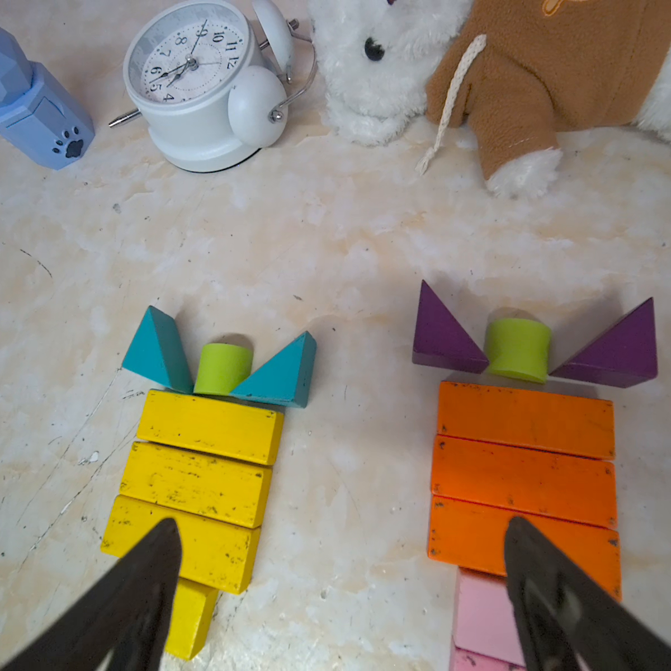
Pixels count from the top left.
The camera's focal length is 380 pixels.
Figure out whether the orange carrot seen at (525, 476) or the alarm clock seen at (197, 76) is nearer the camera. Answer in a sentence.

Between the alarm clock seen at (197, 76) and the orange carrot seen at (525, 476), the lens is nearest to the orange carrot.

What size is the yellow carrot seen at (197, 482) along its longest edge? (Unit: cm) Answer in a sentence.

Measured end to end, the yellow carrot seen at (197, 482) is approximately 9.2 centimetres.

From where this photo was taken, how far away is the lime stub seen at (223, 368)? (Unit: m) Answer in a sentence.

The lime stub seen at (223, 368) is at a depth of 0.242 metres.

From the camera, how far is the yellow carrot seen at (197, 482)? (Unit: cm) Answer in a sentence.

The yellow carrot seen at (197, 482) is at a depth of 22.4 centimetres.

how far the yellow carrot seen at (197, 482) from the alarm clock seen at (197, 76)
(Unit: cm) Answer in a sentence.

The Euclidean distance from the yellow carrot seen at (197, 482) to the alarm clock seen at (197, 76) measures 26.7 centimetres.

